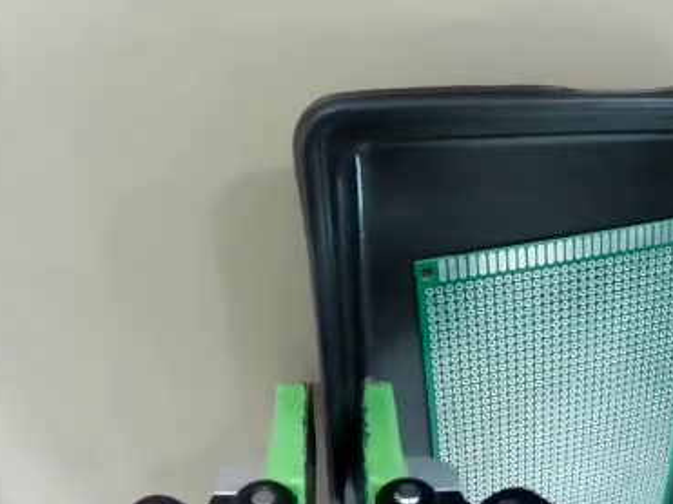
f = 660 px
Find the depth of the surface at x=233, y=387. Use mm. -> 168 mm
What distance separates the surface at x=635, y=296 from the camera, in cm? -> 16.5 cm
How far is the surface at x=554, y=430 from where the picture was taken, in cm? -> 17.9 cm
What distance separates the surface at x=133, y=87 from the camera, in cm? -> 14.0 cm
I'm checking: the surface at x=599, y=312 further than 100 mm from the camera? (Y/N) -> Y
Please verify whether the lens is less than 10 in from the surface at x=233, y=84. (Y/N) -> Y
